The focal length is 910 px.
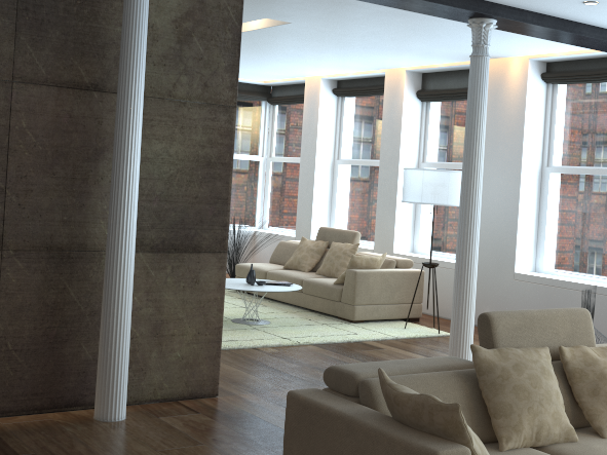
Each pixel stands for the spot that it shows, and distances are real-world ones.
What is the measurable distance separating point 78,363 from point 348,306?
4589mm

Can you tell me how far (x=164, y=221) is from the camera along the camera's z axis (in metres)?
6.01

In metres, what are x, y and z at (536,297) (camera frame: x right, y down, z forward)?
(2.47, 0.74, 9.66)

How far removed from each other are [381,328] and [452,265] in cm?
153

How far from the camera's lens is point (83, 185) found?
18.6ft

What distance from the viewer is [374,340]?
8992 mm

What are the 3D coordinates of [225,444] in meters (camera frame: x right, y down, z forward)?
(-0.45, 1.24, 5.27)

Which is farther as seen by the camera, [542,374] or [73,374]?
[73,374]

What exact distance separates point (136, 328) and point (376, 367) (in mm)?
2239

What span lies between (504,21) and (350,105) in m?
5.94

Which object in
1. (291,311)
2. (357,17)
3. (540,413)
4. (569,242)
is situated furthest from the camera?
(291,311)

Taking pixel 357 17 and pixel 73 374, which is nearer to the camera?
pixel 73 374

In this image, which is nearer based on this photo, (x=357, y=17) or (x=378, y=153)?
(x=357, y=17)

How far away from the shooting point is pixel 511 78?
999 centimetres

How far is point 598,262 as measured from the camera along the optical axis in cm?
943

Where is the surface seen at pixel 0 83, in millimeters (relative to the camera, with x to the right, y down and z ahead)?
(-1783, -847, 5335)

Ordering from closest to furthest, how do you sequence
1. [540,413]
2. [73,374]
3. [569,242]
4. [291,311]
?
[540,413], [73,374], [569,242], [291,311]

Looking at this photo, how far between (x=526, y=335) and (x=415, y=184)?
4.93 meters

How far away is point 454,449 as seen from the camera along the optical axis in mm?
3391

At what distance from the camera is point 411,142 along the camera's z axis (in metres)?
11.6

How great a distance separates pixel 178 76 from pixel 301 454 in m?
2.90

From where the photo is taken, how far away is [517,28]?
742 cm

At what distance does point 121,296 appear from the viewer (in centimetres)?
555
